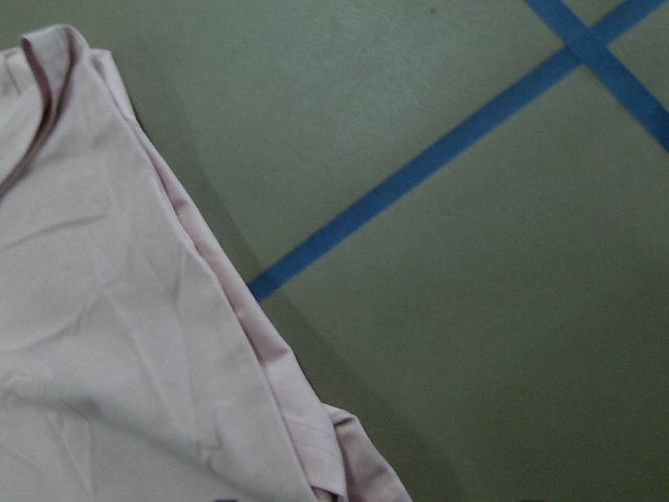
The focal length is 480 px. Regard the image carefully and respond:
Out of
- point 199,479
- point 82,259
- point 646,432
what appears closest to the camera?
point 646,432

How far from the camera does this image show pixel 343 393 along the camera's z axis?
0.190 metres

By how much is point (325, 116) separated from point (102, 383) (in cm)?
15.3

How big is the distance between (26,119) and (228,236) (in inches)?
5.21

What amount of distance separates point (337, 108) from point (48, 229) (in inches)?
6.00

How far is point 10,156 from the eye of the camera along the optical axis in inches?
9.76

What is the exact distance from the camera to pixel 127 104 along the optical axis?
0.761ft

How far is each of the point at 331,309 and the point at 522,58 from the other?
0.125 m

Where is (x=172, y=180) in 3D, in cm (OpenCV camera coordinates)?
(-7.4, -3.1, 22.0)

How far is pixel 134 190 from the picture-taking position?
0.735 feet

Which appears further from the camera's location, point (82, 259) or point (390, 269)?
point (82, 259)

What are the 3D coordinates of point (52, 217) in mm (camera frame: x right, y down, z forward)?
(-138, -16, 236)

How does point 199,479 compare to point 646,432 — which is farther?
point 199,479

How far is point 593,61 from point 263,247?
0.488 ft

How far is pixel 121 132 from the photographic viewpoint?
230 mm

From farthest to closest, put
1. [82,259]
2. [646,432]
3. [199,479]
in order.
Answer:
[82,259] → [199,479] → [646,432]

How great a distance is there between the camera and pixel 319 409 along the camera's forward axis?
185 millimetres

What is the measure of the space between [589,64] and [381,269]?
0.365 feet

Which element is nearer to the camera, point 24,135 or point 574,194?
point 574,194

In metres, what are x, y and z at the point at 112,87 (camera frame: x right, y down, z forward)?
(-0.108, -0.079, 0.234)

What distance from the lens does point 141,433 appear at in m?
0.208

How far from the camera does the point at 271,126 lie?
21.4 cm

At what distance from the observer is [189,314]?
205 mm
